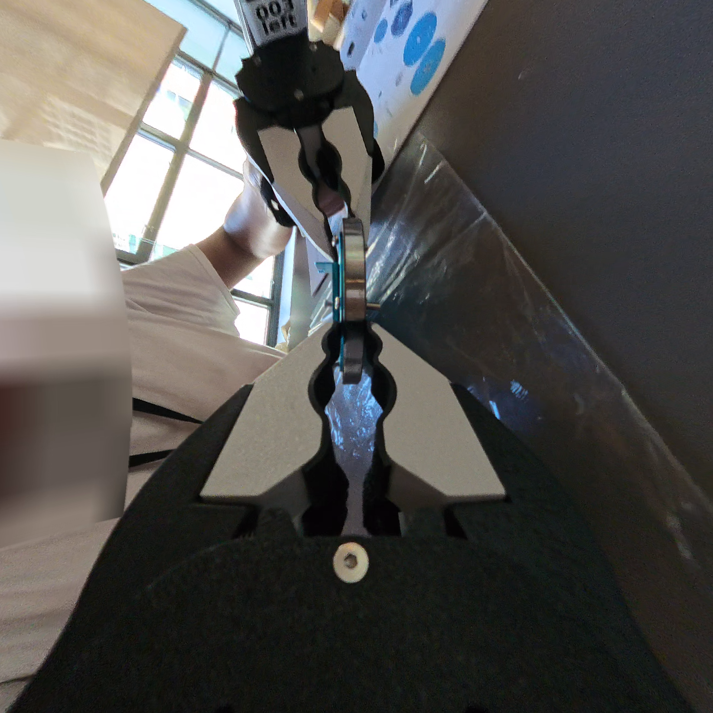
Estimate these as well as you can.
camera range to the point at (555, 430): 10cm
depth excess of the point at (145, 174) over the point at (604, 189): 217cm
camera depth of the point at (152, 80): 231cm
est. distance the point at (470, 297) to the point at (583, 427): 7cm
